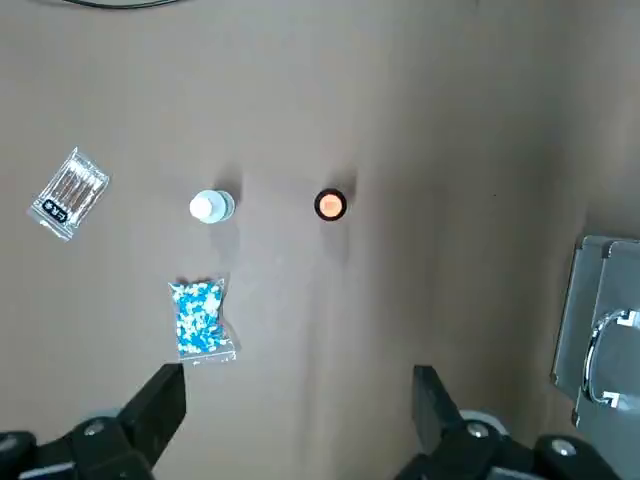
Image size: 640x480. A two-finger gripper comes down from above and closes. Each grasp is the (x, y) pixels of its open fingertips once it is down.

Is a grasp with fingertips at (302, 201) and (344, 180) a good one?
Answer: No

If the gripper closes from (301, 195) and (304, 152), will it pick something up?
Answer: No

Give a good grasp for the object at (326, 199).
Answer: [[308, 215], [351, 194]]

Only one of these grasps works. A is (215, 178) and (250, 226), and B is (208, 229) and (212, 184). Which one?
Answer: B

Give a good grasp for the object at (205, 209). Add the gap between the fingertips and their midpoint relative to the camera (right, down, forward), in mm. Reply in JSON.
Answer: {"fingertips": [[192, 180], [226, 230]], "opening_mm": 82, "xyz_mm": [-153, -55, 530]}

